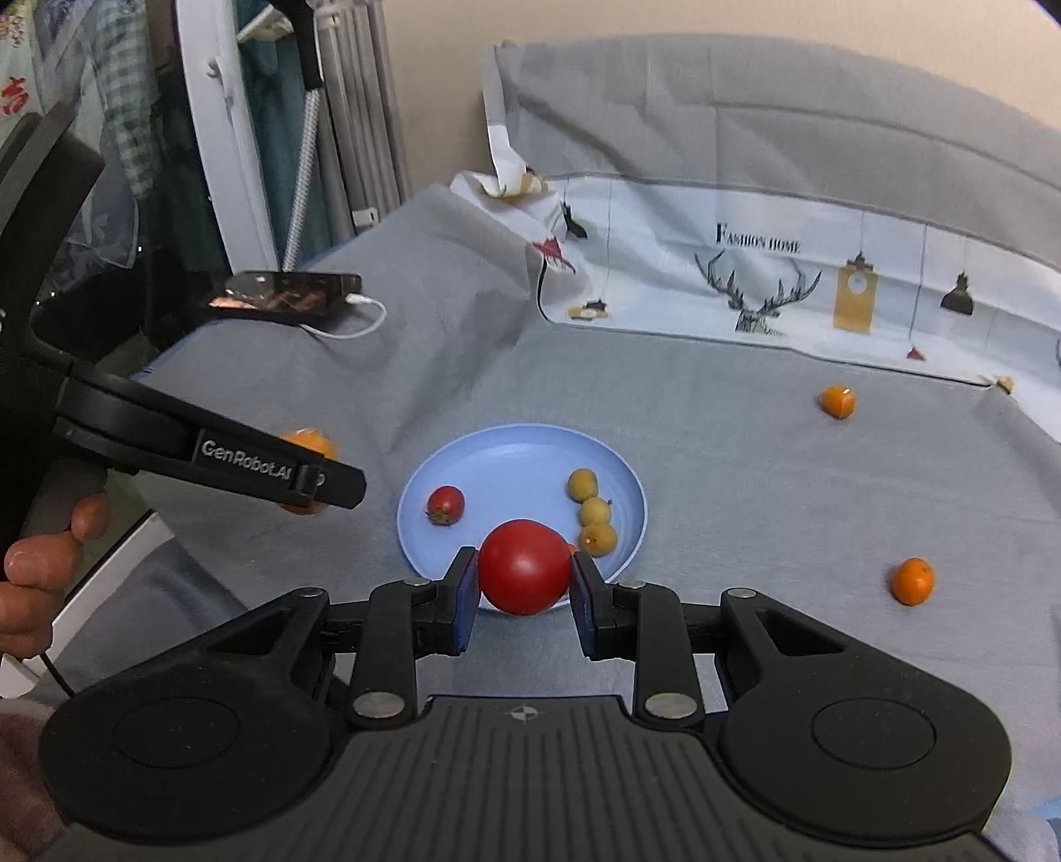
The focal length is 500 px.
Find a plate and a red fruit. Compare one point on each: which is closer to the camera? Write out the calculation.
Plate: pixel (510, 471), depth ≈ 44.5 cm
Red fruit: pixel (524, 561), depth ≈ 13.2 cm
Compare the depths: 13.2 < 44.5
Closer: red fruit
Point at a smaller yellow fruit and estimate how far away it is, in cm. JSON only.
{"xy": [605, 540], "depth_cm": 36.1}
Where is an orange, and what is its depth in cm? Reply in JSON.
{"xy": [915, 579], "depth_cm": 29.1}
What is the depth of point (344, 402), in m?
0.397
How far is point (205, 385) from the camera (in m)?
0.325
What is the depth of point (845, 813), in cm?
3.2
